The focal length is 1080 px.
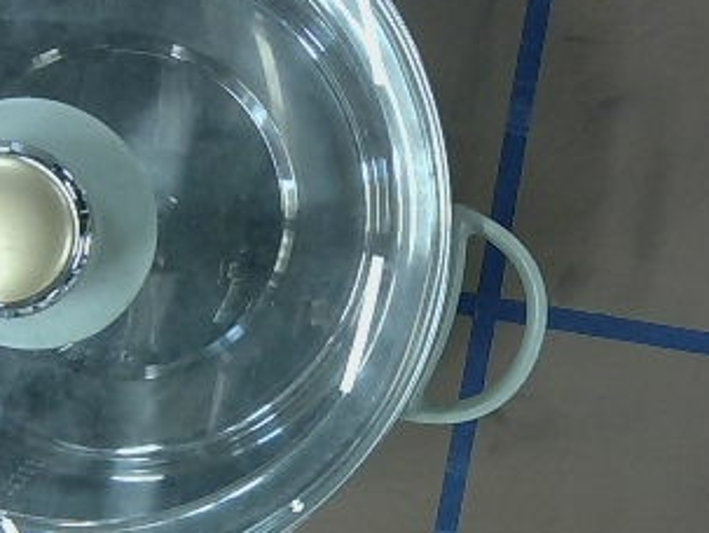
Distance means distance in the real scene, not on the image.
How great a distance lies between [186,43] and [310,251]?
8.9 cm

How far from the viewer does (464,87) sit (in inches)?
18.08

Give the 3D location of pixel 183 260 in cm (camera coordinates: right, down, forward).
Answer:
(-6.5, -0.2, 41.1)

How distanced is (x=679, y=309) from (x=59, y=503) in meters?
0.269

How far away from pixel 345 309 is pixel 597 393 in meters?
0.152

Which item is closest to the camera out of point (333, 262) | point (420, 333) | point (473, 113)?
point (420, 333)

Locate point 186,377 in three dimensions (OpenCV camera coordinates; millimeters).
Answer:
(-62, 41, 401)

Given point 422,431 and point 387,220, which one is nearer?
point 387,220

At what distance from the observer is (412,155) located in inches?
13.13

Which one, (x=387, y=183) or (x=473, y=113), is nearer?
(x=387, y=183)

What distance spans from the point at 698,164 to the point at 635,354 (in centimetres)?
8.6

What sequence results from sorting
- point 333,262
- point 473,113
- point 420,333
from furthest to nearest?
point 473,113 > point 333,262 > point 420,333

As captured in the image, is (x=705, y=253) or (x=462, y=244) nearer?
(x=462, y=244)

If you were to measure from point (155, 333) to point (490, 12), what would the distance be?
193 mm

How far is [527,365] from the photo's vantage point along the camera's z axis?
13.66 inches

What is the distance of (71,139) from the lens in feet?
0.943

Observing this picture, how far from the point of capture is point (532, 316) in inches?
13.65

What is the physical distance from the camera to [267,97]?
0.395m

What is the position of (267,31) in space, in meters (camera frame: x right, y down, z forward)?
(-0.030, -0.082, 0.378)

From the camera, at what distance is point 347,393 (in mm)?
341

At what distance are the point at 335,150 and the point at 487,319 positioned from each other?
0.126 metres

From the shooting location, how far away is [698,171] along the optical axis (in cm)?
46.2

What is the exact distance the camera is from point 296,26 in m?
0.367
